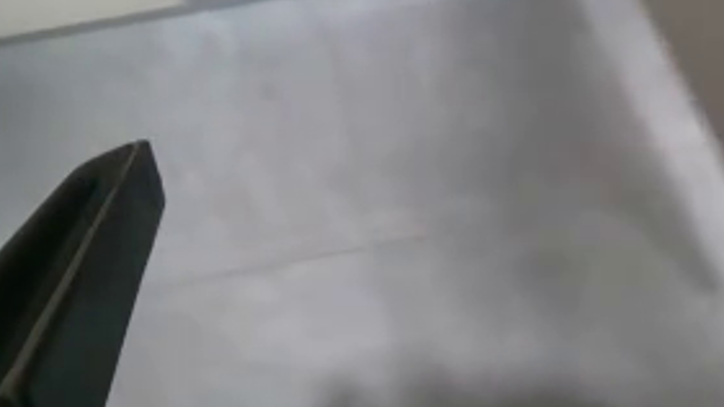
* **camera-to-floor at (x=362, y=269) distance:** 0.79m
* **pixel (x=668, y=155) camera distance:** 0.80m
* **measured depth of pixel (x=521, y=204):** 0.79m
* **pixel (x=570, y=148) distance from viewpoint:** 0.80m
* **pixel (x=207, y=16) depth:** 0.82m
